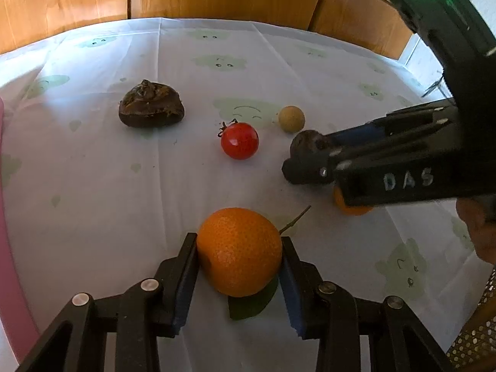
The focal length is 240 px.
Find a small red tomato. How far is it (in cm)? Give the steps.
Pixel: (239, 138)
Edges: (221, 141), (258, 141)
Apparent span = 258 − 221 = 37 px
True span ≈ 2.5 cm
Depth = focal length × true span ÷ apparent span = 240 × 2.5 ÷ 37 = 16.2 cm
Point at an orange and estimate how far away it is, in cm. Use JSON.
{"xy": [237, 243], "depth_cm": 9.4}
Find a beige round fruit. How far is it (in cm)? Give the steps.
Pixel: (290, 115)
Edges: (278, 119), (305, 119)
Apparent span = 305 − 278 = 27 px
True span ≈ 2.3 cm
Depth = focal length × true span ÷ apparent span = 240 × 2.3 ÷ 27 = 20.4 cm
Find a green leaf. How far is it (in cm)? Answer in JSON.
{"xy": [245, 307], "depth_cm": 10.7}
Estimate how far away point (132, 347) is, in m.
0.046
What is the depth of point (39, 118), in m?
0.151
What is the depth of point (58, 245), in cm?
10.2
